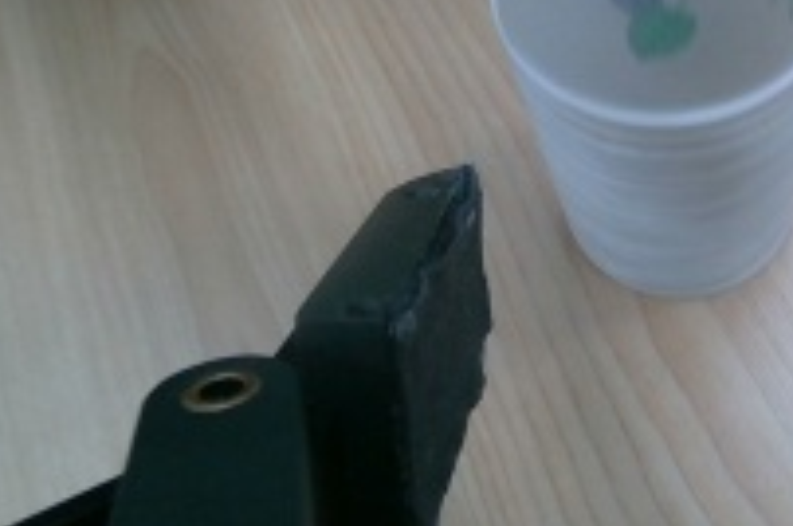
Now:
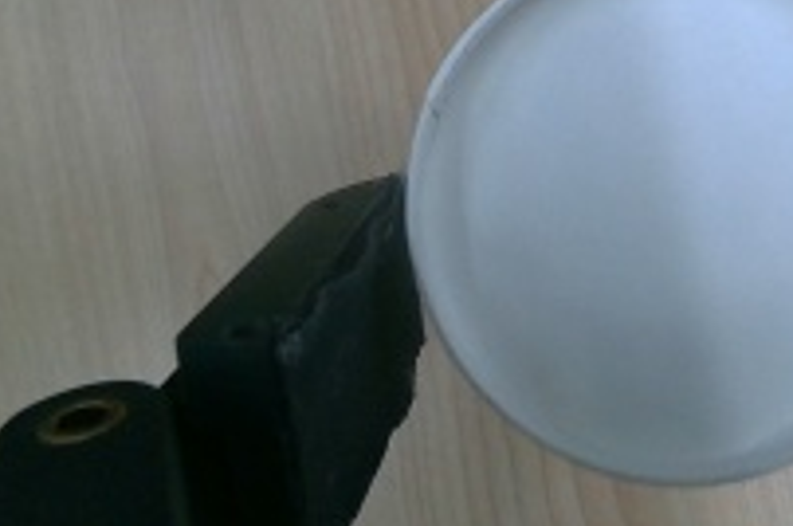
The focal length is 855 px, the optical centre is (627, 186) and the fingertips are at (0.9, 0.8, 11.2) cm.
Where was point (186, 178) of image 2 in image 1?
[216, 273]
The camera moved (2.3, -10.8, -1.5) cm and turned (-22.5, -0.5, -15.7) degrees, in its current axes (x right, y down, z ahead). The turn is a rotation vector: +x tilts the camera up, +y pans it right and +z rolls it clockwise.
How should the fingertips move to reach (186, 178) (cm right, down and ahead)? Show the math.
Same point in image 1: (216, 273)
Lens distortion: small
Without the rotation = (216, 273) rotated by (22.5, 0.5, 15.7) degrees = (238, -190)
Shift in y = -190 - 178 = -368 px
Pixels from centre = -190 - 186 = -376 px
Depth = (focal length × move down - pixels from centre × move ahead) / shift = (855 × (-10.8) - (-376) × (-1.5)) / (-368) = (-9234 - 564) / (-368) = -9798 / (-368) = 26.6 cm
Right of the camera = (x - centre x) × depth / focal length = (186 - 627) × 26.6 / 855 = -13.7 cm
Down from the camera = (y - centre y) × depth / focal length = (178 - 186) × 26.6 / 855 = -0.2 cm
From the fingertips = (right, down, depth) - fingertips = (-13.7, -0.2, 26.6) - (0.9, 0.8, 11.2) = (-14.6, -1.0, 15.4) cm
Between the fingers? no
